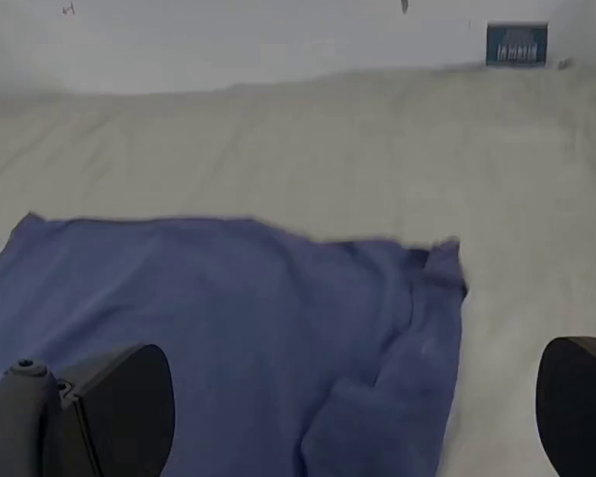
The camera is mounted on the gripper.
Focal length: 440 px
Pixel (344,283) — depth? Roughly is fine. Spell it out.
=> forty-five centimetres
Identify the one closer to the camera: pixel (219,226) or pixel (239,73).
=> pixel (219,226)
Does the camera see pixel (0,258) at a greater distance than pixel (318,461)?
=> yep
